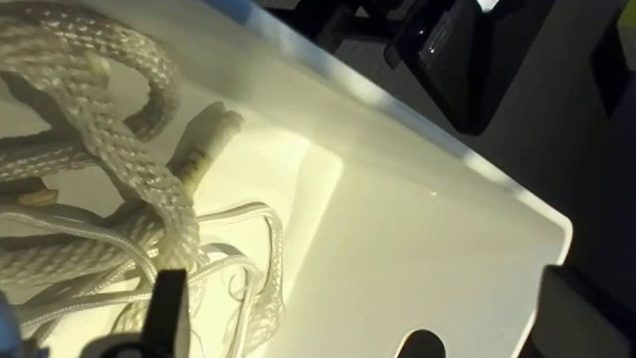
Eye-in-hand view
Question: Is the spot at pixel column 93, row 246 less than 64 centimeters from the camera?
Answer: yes

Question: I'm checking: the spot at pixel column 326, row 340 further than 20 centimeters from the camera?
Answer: yes

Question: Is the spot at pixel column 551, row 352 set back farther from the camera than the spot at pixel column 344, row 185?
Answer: no

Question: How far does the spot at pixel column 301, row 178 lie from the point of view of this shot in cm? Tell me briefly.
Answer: 42.9 centimeters.

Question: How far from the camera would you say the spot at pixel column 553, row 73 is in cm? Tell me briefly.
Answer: Roughly 240.1 centimeters.

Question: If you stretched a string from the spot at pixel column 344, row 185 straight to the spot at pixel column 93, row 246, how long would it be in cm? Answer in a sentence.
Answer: The distance is about 20.3 centimeters.

